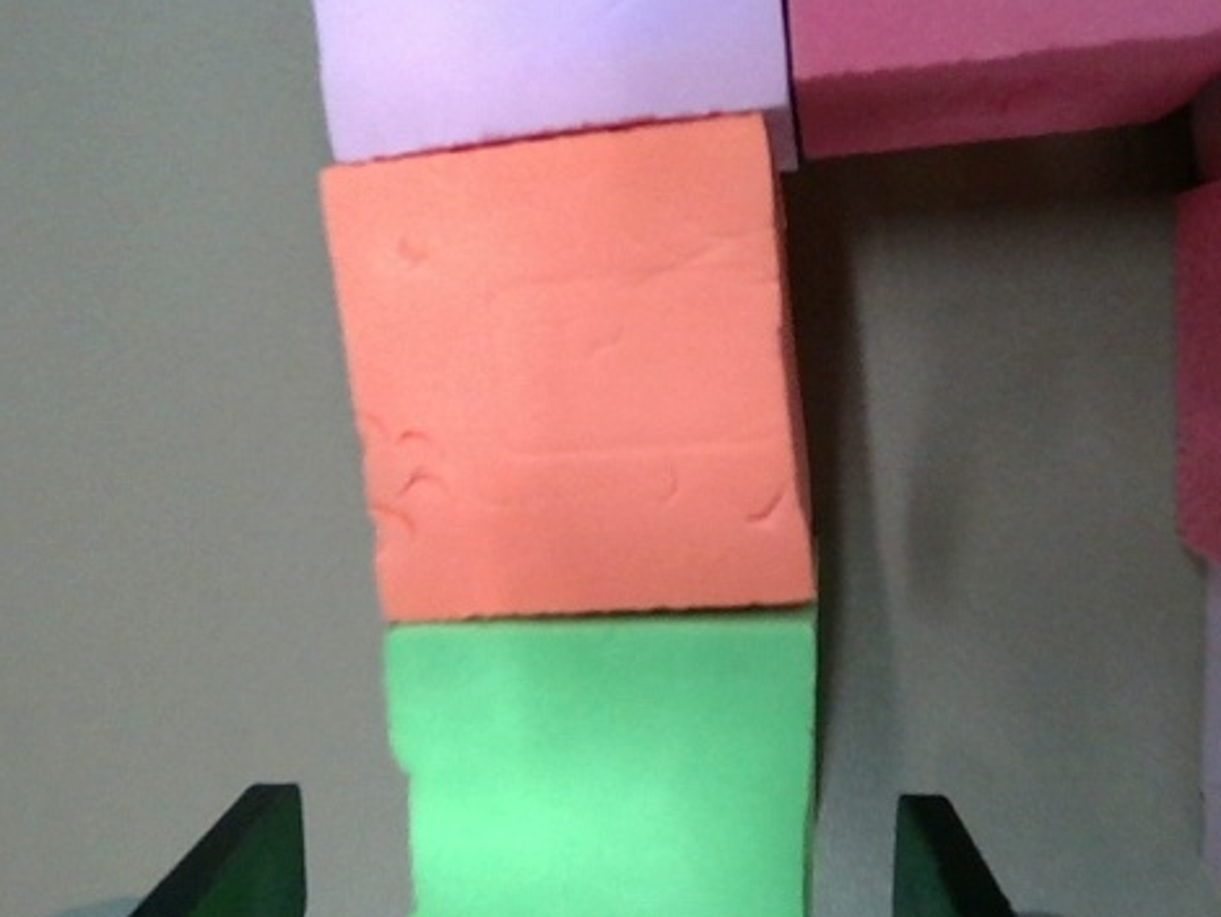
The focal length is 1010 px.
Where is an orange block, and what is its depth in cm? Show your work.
Location: (567, 313)
Endpoints: (543, 141), (599, 610)
Size in pixels = sqrt((599 - 543)^2 + (610 - 141)^2) = 472 px
Physical size: about 6.0 cm
Distance = focal length * physical size / size in pixels = 1010 * 6.0 / 472 = 12.8 cm
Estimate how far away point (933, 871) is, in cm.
12.8
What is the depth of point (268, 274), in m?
0.192
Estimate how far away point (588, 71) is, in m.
0.123
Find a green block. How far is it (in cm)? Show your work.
Location: (609, 767)
Endpoints: (411, 824), (809, 824)
Size in pixels = 809 - 411 = 398 px
Physical size: about 5.4 cm
Distance = focal length * physical size / size in pixels = 1010 * 5.4 / 398 = 13.7 cm
